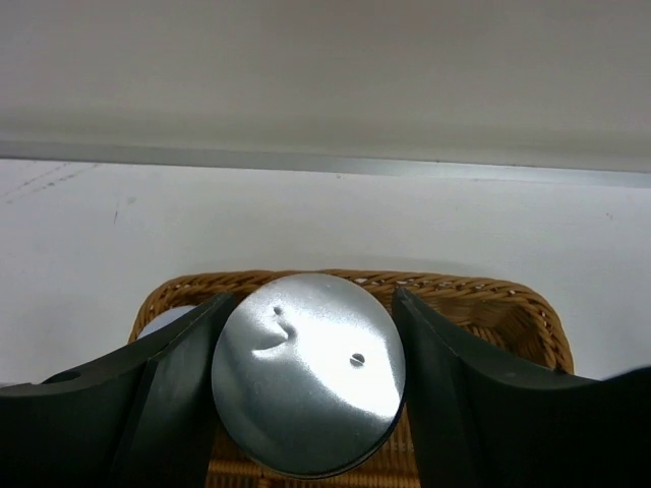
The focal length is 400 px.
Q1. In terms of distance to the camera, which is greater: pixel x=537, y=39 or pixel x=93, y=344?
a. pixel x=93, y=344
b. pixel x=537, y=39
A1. a

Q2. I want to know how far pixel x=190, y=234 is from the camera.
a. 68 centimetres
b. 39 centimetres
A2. b

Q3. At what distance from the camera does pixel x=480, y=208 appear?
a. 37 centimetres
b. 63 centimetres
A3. a

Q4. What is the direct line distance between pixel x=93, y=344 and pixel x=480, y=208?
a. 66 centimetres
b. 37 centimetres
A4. b

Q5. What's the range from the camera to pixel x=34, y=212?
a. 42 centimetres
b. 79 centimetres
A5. a

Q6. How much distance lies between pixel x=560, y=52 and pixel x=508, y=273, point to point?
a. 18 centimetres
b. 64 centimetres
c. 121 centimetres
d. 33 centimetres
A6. a

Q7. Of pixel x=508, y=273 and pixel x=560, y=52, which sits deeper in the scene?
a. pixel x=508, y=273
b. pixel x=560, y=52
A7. a

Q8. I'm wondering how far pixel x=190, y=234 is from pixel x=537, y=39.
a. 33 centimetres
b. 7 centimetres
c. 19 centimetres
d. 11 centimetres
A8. a

